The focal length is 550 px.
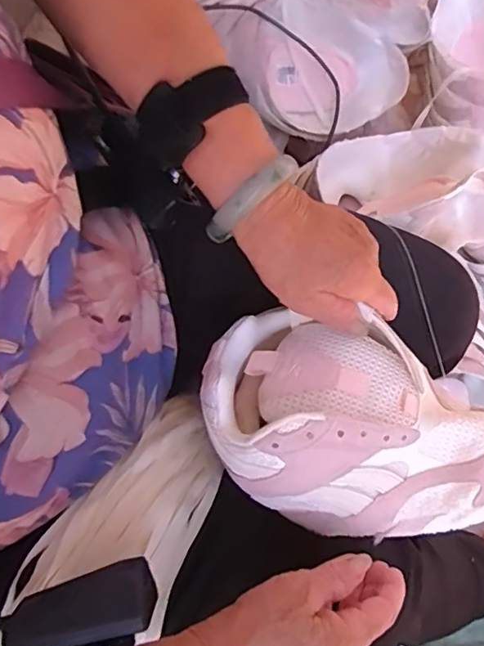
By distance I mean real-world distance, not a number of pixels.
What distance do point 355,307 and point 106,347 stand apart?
6.08 inches

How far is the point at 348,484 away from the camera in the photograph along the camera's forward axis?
327 millimetres

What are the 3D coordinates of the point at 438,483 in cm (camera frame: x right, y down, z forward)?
(12.9, 10.5, 34.1)

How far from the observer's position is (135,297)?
375 millimetres

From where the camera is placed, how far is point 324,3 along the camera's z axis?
26.87 inches

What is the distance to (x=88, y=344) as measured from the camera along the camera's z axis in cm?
33.2

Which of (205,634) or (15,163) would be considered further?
(205,634)

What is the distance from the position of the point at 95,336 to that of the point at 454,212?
0.41 m

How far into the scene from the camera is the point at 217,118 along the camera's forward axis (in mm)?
299

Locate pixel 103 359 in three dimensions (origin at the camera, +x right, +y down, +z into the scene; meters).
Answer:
(-0.080, 0.022, 0.342)

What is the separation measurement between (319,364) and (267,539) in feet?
0.80

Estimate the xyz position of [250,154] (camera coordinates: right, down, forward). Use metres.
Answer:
(0.007, -0.091, 0.301)

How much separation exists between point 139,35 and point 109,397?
0.21m

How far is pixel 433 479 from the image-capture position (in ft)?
1.12

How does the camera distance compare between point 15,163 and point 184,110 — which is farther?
point 184,110

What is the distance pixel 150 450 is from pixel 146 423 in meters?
0.02

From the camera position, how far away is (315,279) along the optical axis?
314 mm

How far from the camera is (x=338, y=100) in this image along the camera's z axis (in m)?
0.69

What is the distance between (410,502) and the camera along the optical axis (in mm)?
347

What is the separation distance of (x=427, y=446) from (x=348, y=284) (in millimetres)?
120
